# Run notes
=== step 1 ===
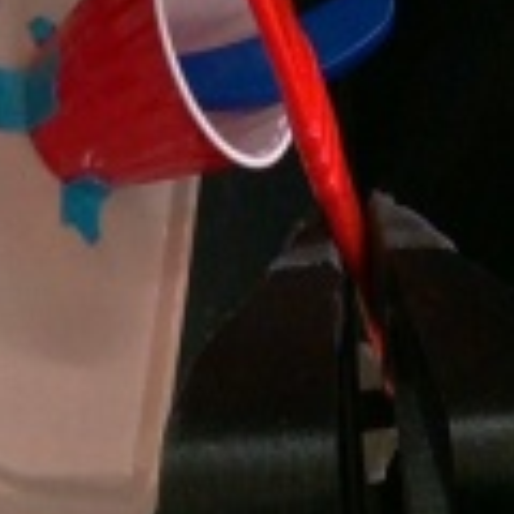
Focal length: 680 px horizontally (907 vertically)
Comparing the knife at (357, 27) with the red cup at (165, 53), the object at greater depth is the knife.
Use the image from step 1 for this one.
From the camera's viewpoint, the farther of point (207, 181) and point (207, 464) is point (207, 181).
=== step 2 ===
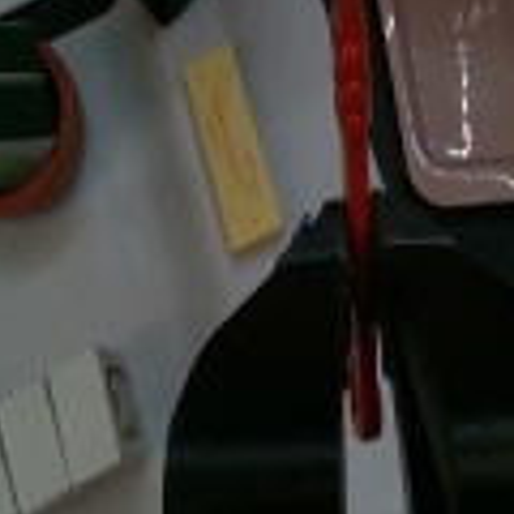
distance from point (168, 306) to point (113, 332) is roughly 2.7 centimeters
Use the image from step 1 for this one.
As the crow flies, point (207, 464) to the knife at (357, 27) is 26.6 centimeters.
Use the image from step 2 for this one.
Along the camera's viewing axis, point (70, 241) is 33.6 centimeters out.
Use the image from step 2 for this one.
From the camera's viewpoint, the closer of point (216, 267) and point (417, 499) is point (417, 499).
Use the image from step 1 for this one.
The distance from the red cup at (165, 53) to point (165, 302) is 14.7 centimeters.
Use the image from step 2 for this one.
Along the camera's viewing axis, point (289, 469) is 7.4 centimeters out.
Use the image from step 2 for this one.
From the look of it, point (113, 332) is 32.4 centimeters from the camera.
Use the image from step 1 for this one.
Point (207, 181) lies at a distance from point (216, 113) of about 10.5 centimeters.
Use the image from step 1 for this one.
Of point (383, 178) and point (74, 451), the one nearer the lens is point (74, 451).
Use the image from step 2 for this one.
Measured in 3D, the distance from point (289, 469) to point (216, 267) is 24.9 centimeters.
